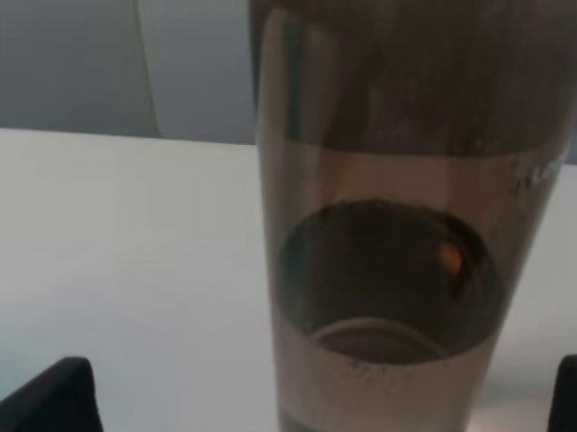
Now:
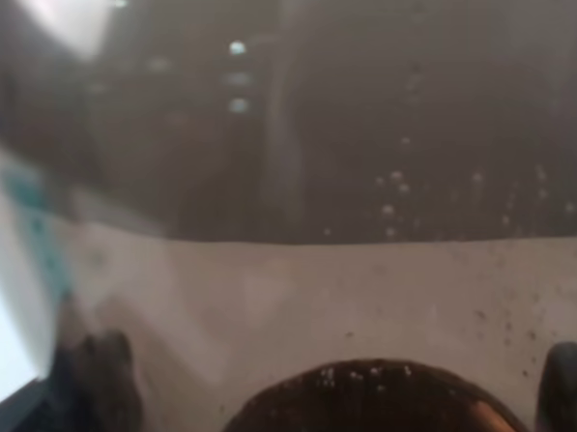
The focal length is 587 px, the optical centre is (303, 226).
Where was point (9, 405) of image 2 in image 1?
on the gripper
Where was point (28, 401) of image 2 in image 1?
on the gripper
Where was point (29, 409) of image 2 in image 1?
on the gripper
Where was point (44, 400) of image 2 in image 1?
on the gripper
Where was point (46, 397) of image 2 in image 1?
on the gripper
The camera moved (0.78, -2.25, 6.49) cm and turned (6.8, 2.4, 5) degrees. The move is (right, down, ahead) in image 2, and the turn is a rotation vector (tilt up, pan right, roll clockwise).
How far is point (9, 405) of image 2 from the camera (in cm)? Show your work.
In image 1: it moves with the camera, so can't triangulate
Depth ≈ 9.9 cm
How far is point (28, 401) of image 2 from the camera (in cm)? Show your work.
In image 1: it moves with the camera, so can't triangulate
Depth ≈ 10.2 cm
